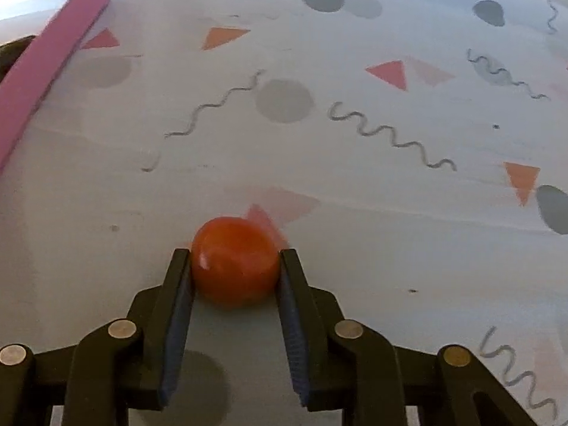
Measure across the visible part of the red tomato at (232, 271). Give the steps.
Real span ≈ 3.0 cm
Endpoints: (226, 308), (243, 216)
Span in pixels = √((243 - 226)² + (308 - 216)²) = 94 px
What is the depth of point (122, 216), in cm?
14.4
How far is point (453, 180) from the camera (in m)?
0.15
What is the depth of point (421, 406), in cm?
6.2
